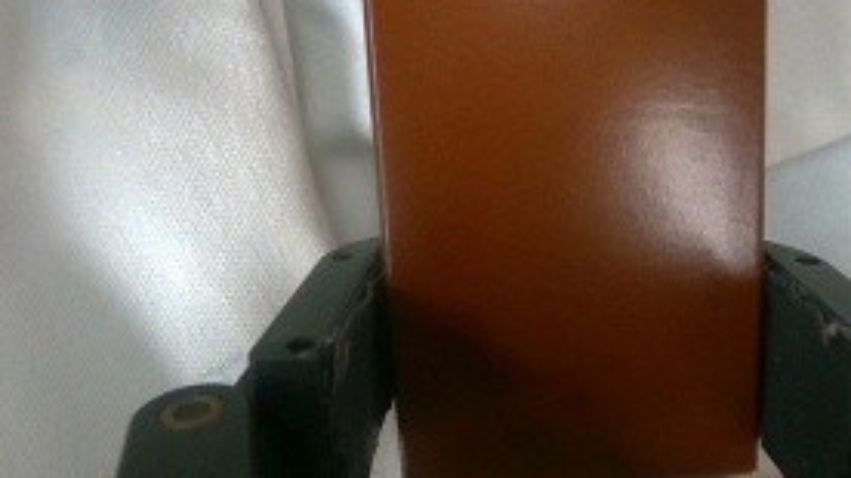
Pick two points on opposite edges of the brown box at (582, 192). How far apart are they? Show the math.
Physical span ≈ 4.9 cm
Opposite edges: (383, 192), (760, 192)
Span in pixels = 760 − 383 = 377 px
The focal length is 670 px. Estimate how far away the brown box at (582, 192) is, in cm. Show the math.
Distance = focal length × physical span ÷ span in pixels = 670 × 4.9 ÷ 377 = 8.7 cm
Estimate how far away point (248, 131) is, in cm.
12.1
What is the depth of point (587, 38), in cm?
8.4
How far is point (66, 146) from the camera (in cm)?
11.2
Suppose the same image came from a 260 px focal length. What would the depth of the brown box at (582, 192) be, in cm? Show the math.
Distance = focal length × physical span ÷ span in pixels = 260 × 4.9 ÷ 377 = 3.4 cm
